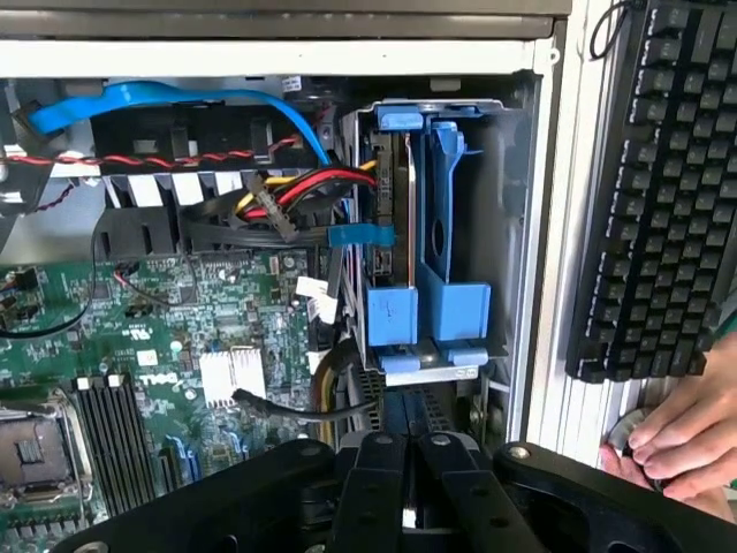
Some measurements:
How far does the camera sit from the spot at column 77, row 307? Roughly 31.7 cm.
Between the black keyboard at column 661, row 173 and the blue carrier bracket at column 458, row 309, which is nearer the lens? The blue carrier bracket is nearer the lens.
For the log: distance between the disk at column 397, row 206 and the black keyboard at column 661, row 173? Around 25.5 cm.
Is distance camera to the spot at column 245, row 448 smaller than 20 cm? no
